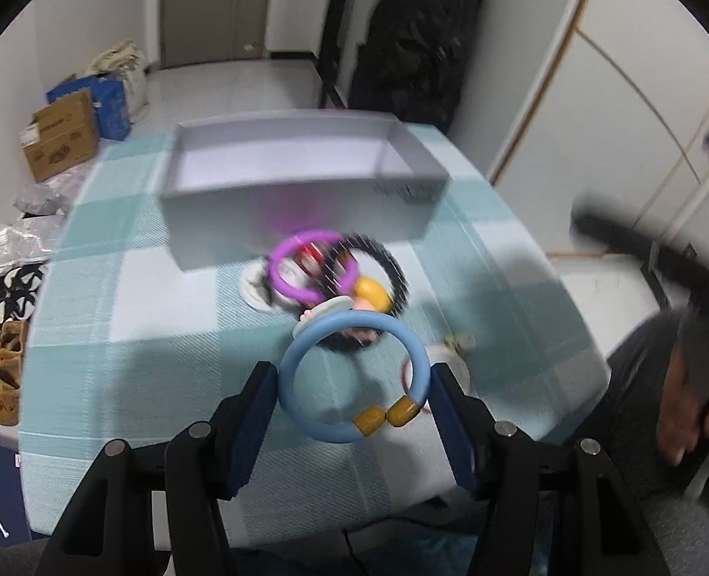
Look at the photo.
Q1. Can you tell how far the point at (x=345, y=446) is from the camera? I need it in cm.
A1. ~13.7 cm.

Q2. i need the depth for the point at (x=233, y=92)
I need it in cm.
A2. ~132.9 cm.

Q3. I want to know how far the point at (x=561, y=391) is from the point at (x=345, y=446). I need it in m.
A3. ~0.157 m.

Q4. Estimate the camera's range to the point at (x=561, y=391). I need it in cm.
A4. ~17.5 cm.

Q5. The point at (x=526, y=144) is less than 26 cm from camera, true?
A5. Nope.

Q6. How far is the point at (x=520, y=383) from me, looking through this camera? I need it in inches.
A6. ~6.9 in.

